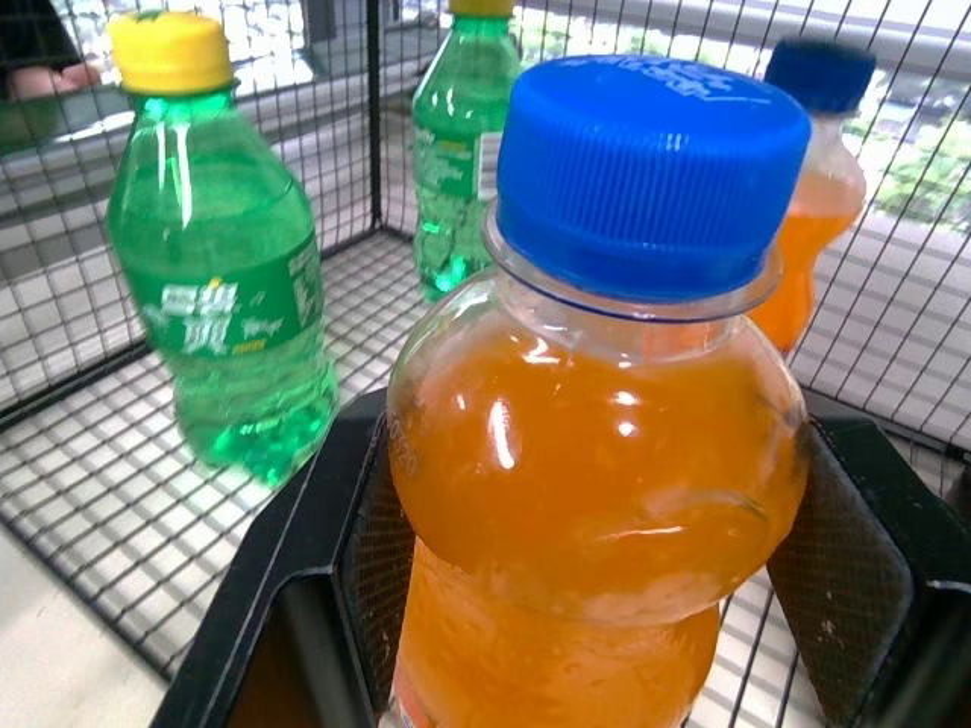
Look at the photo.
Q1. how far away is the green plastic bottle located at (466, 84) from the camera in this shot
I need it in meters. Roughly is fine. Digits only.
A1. 0.28

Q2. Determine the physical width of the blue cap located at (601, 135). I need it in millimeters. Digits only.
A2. 29

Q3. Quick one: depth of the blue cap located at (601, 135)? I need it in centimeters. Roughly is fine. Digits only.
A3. 5

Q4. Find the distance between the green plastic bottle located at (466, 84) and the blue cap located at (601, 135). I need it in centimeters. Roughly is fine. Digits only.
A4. 25

